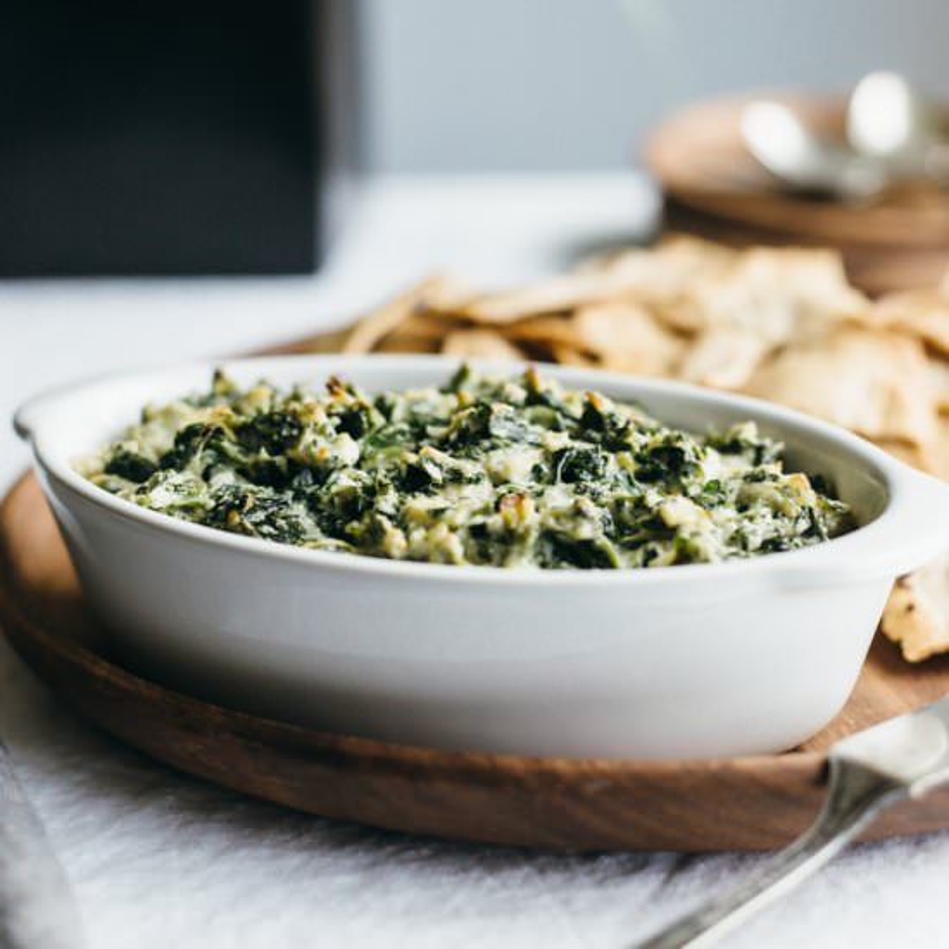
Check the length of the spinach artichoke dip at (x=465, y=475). about 17.3 cm
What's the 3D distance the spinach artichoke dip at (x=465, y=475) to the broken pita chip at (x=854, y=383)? about 17.4 cm
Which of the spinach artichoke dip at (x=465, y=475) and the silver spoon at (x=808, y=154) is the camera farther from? the silver spoon
